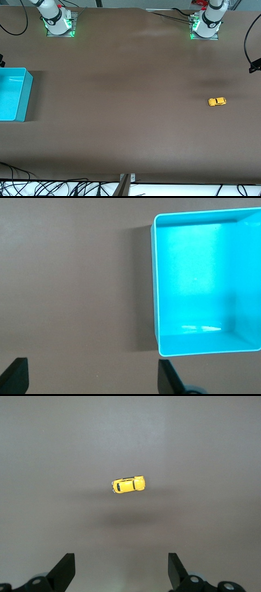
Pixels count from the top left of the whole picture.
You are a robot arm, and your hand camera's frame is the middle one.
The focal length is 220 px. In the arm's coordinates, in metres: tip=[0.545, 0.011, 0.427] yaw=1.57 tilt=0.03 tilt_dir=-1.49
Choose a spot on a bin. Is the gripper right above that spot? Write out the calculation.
Bin: pixel (154, 282)
Where the gripper would land: (109, 286)
Gap right in the picture: about 0.113 m
Gap up in the picture: about 0.014 m
Picture right, in the arm's axes = (cos(yaw), sin(yaw)) = (cos(1.57), sin(1.57)) = (0.001, 1.000)
Picture up, in the arm's axes = (-sin(yaw), cos(yaw)) = (-1.000, 0.001)
Move = gap right * picture right + gap up * picture up = 0.113 * (0.001, 1.000) + 0.014 * (-1.000, 0.001) = (-0.014, 0.113) m
New position = tip + move = (0.545, 0.011) + (-0.014, 0.113) = (0.531, 0.124) m
Distance to move = sqrt((-0.014)^2 + 0.113^2) = 0.114 m
Lined up (within 0.02 m)? 0.114 >= 0.02, so no
